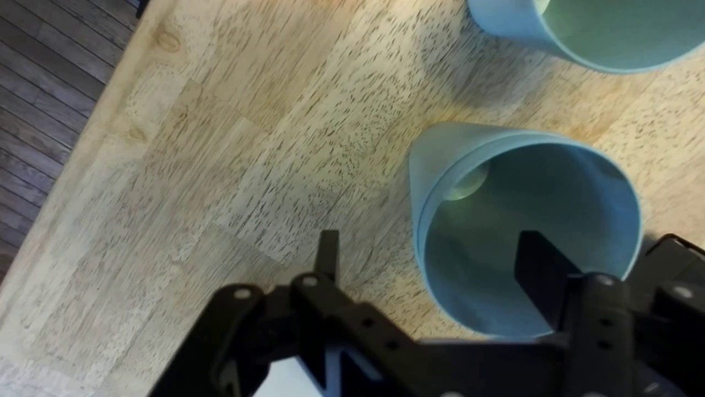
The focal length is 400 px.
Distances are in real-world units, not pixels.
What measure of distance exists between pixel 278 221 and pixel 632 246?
22.5 cm

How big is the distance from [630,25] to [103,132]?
0.318m

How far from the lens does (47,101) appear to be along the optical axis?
1.151 m

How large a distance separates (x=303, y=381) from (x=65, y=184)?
9.76 inches

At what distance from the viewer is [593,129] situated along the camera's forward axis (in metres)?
0.292

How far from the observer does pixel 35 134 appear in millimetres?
1183

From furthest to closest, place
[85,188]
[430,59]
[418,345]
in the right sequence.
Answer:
[85,188], [430,59], [418,345]

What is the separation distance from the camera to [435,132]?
25.7 cm

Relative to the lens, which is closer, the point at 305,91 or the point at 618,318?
the point at 618,318

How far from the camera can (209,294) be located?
33.1 centimetres

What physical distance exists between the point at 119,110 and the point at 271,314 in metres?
0.234

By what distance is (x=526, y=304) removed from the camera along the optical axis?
0.186 m

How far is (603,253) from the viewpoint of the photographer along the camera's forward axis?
0.176 m

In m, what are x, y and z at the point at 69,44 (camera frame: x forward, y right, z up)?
(1.097, -0.777, 0.424)

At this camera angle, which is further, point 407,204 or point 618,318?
point 407,204

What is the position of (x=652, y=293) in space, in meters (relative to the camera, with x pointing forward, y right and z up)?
(0.290, 0.213, -0.066)

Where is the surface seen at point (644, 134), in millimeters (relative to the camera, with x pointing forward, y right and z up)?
(294, 210, 49)

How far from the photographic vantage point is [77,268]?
318mm

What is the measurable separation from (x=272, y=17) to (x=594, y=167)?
0.673 ft

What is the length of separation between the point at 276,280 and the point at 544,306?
0.230 m

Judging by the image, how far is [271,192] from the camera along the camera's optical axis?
0.301 meters

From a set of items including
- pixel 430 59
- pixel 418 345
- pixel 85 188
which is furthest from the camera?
pixel 85 188

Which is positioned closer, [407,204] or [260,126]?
[260,126]
